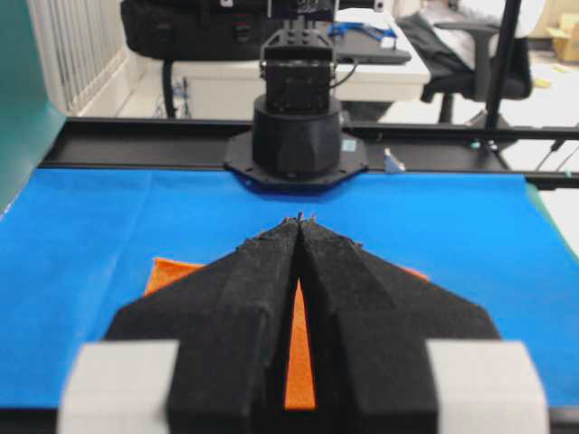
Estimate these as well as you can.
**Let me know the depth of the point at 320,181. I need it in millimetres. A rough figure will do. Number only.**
766

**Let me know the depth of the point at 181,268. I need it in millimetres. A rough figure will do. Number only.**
608

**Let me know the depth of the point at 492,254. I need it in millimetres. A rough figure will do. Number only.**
658

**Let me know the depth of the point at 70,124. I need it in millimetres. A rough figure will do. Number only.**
950

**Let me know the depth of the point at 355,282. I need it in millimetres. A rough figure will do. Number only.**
93

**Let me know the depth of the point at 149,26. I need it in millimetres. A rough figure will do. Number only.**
1420

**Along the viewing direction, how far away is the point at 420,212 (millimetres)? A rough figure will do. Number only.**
738

